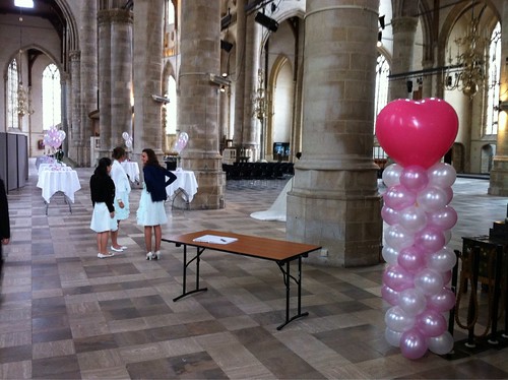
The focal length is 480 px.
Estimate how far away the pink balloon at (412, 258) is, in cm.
381.4
